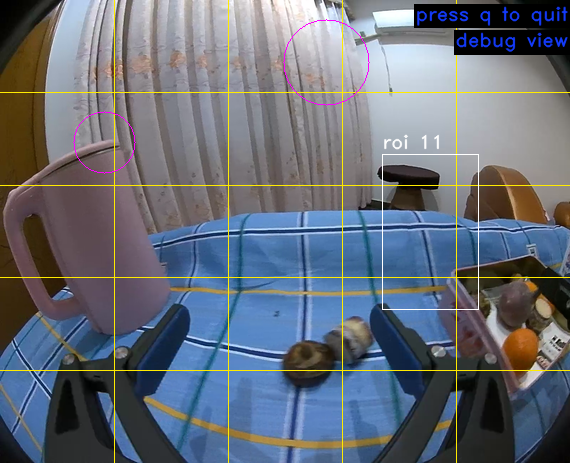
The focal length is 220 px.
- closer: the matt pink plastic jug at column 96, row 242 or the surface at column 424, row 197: the matt pink plastic jug at column 96, row 242
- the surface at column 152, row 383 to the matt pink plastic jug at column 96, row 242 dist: 18.1 centimeters
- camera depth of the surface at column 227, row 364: 16.6 centimeters
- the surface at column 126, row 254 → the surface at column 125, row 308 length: 6.4 centimeters
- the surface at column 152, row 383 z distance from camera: 6.1 centimeters
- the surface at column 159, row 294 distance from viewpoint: 24.4 centimeters
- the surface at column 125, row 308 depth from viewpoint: 19.7 centimeters
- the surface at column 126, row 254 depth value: 19.7 centimeters
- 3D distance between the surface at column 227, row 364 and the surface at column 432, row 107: 256.5 centimeters
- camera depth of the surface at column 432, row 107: 147.9 centimeters
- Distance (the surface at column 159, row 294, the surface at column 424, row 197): 255.1 centimeters
